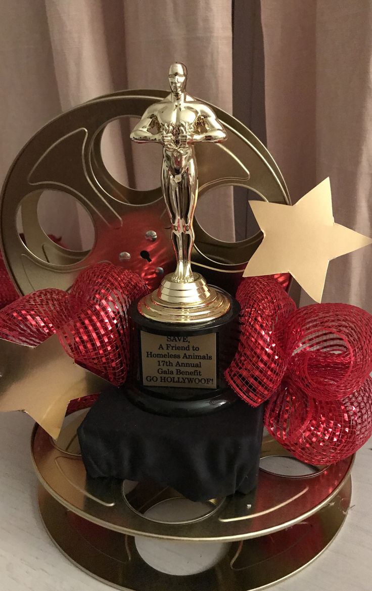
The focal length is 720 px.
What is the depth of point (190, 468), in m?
0.540
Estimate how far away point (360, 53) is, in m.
0.660
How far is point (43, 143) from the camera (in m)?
0.647
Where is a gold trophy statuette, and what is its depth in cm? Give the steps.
Location: (180, 199)
Edges: (177, 62), (184, 322)
Size in the image = sqrt((184 - 177)**2 + (322 - 62)**2) = 260 px
Physical size ~ 20.5 cm
Distance = focal length * physical size / size in the image = 720 * 20.5 / 260 = 56.8 cm
